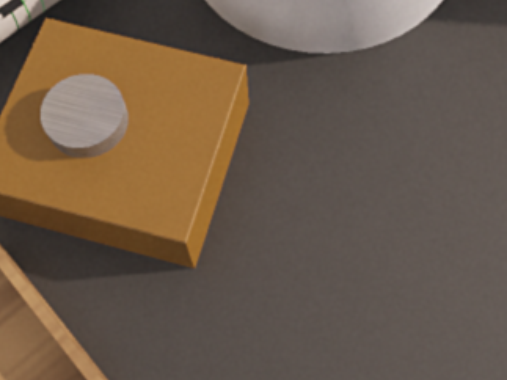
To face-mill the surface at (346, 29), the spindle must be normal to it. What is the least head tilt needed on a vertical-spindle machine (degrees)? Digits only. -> 83
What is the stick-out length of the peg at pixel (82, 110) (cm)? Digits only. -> 0.8
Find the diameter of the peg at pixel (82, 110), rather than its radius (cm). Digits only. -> 2.8
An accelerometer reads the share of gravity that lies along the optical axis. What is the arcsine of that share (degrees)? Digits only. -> 68
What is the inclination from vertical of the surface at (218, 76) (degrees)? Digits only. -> 90
